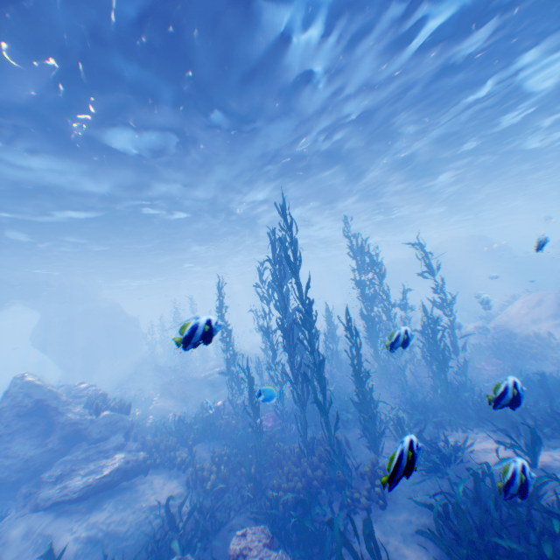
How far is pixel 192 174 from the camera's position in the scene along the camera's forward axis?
45.8ft

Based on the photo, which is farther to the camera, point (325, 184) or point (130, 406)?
point (325, 184)

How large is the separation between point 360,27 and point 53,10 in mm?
7462

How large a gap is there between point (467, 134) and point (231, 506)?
1981 centimetres

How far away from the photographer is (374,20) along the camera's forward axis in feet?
25.3

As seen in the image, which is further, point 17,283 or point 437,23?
point 17,283

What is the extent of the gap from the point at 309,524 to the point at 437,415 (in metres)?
6.32

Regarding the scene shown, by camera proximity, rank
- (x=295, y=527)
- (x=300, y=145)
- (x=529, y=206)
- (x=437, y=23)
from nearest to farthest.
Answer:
(x=295, y=527), (x=437, y=23), (x=300, y=145), (x=529, y=206)

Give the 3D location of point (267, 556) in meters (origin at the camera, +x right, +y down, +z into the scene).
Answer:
(-0.24, 5.19, 5.25)

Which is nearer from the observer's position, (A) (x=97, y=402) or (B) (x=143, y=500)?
(B) (x=143, y=500)

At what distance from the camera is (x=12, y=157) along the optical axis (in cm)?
1034

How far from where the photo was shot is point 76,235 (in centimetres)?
1898

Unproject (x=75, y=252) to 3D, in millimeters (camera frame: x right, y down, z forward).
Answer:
(-16338, -2204, 22391)

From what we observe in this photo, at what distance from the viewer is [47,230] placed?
680 inches

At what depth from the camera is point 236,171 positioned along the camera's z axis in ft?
47.3

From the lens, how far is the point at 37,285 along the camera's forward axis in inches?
1001

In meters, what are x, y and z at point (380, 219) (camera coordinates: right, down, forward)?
(10.91, -6.62, 30.50)

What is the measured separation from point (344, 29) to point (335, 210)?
662 inches

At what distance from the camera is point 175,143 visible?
11.3 meters

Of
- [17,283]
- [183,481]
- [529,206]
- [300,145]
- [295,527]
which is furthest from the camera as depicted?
[529,206]

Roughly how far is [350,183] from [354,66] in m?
10.0

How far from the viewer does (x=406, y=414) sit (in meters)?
10.9

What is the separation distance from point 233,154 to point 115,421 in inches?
485
